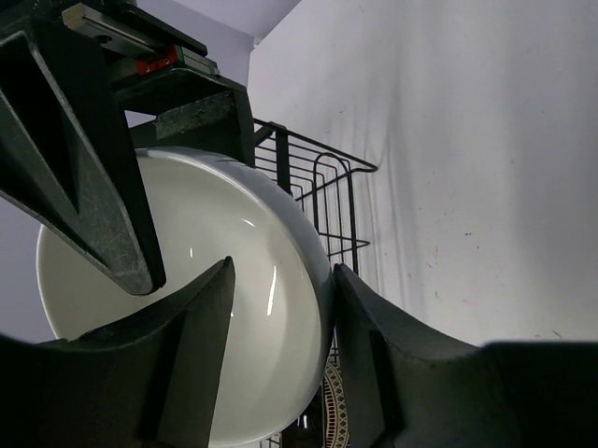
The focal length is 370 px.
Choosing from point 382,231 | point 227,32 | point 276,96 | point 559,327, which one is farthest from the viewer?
point 227,32

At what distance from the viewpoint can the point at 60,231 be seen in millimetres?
118

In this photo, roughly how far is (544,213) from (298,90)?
455 mm

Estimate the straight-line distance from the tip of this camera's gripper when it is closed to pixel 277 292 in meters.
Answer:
0.016

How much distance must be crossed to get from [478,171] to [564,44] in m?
0.119

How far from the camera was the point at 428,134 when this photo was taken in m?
0.399

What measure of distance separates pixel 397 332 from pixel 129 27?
13.4 cm

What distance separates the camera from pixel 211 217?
16.2cm

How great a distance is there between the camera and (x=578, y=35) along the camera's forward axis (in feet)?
0.955

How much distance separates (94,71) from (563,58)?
1.149ft

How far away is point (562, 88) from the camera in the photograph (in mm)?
296

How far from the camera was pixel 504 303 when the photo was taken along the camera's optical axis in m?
0.311

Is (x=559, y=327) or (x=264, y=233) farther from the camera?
(x=559, y=327)

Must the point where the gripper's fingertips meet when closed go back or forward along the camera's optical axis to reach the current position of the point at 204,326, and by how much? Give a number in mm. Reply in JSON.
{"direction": "back", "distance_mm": 45}

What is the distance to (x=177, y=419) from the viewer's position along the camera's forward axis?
83 mm

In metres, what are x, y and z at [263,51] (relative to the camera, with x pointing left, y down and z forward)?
(0.074, -0.373, 0.776)

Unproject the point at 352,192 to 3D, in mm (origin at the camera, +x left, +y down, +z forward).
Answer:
(-72, -44, 481)

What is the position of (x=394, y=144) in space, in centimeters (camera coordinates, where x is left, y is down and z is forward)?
(-11.6, -9.8, 43.7)

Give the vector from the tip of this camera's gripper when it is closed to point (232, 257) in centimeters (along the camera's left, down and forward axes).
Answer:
(2.4, -0.4, 1.6)

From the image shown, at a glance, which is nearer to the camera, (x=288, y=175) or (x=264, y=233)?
(x=264, y=233)

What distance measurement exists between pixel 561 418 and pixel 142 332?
72mm

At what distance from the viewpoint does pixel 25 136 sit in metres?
0.107

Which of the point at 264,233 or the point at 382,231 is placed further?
the point at 382,231

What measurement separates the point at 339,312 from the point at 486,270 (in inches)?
10.11

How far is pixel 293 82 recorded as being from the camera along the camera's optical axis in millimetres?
651

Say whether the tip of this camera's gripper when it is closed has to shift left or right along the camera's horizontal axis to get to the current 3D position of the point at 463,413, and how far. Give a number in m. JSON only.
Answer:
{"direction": "right", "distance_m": 0.024}

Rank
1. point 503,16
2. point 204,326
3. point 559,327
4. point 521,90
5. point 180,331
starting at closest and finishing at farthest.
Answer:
1. point 180,331
2. point 204,326
3. point 559,327
4. point 521,90
5. point 503,16
